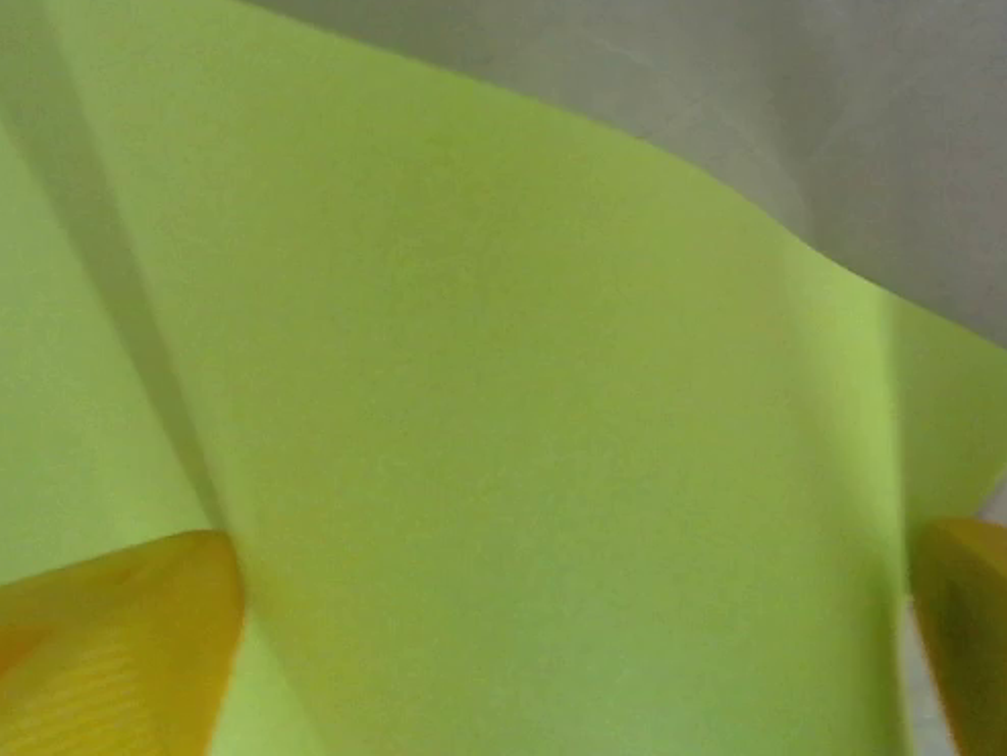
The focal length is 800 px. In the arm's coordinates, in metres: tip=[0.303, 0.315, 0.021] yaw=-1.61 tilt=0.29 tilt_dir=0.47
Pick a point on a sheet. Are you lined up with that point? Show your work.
Sheet: at (533, 453)
Spot straight below the gripper: (576, 561)
Error right in the image: about -0.006 m
Error up in the image: about 0.014 m
Image right, in the arm's axes = (cos(yaw), sin(yaw)) = (cos(-1.61), sin(-1.61)) = (-0.039, -0.999)
Image up, in the arm's axes = (-sin(yaw), cos(yaw)) = (0.999, -0.039)
Move = error right * image right + error up * image up = -0.006 * (-0.039, -0.999) + 0.014 * (0.999, -0.039) = (0.014, 0.005) m
Target = tip + move = (0.303, 0.315) + (0.014, 0.005) = (0.317, 0.320) m
Length of the move = sqrt(0.014^2 + 0.005^2) = 0.015 m
Lined up (within 0.02 m)? 0.015 < 0.02, so yes
